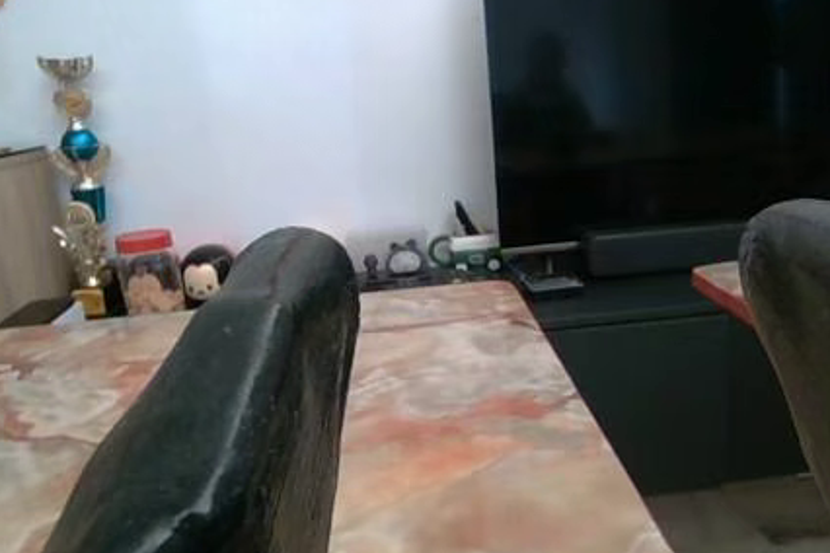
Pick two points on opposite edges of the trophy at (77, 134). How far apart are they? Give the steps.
True span ≈ 27.9 cm
Endpoints: (67, 59), (88, 205)
Span in the image = √((88 − 67)² + (205 − 59)²) = 148 px
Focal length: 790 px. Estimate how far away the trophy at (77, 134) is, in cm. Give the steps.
Depth = focal length × true span / span in the image = 790 × 27.9 / 148 = 148.9 cm
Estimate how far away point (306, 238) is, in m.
0.093
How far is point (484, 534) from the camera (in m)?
0.435
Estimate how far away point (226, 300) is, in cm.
7.5
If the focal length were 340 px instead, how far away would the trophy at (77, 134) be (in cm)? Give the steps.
Depth = focal length × true span / span in the image = 340 × 27.9 / 148 = 64.1 cm
